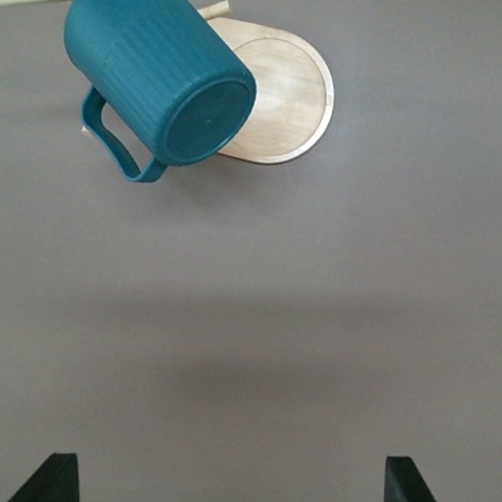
Straight-line range from the fingertips to the handle at (89,115): 11.2 in.
To be level with the small dark teal cup, the gripper must still advance 5.2 in.
To bring the jaws onto the small dark teal cup vertically in the wrist view, the gripper should travel 6.5 in up.
The side-to-side move that centers the gripper on the small dark teal cup is 2.0 in to the left.
